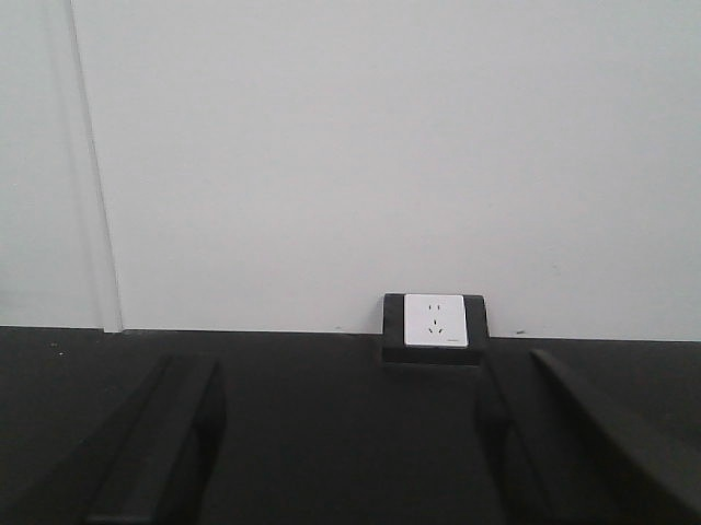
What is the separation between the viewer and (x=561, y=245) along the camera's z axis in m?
0.781

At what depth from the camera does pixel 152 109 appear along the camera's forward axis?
781 mm

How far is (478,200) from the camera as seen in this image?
77.4 centimetres

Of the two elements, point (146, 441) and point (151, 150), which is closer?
point (146, 441)

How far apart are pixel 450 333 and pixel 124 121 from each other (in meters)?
0.559

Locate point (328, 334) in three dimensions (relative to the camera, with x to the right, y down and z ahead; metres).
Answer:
(-0.036, 0.142, 0.853)

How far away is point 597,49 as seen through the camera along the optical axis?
27.71 inches

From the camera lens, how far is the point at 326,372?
74.0 centimetres

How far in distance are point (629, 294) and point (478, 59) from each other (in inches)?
15.87

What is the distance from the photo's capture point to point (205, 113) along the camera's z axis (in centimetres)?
77.5

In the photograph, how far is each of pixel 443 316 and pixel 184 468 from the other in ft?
2.338

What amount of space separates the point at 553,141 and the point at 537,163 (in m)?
0.035

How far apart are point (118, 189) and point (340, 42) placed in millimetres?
396

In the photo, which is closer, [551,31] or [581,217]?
[551,31]

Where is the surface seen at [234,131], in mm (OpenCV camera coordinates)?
(-167, -163, 779)

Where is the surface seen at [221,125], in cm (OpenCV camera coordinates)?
(-18.5, -17.2, 77.8)

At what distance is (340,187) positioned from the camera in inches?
31.02

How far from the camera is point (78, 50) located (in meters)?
0.763

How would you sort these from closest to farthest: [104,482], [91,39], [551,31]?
[104,482]
[551,31]
[91,39]

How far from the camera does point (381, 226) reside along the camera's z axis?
79.9 cm

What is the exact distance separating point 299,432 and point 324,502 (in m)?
0.113

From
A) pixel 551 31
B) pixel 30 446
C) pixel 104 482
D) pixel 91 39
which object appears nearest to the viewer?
pixel 104 482
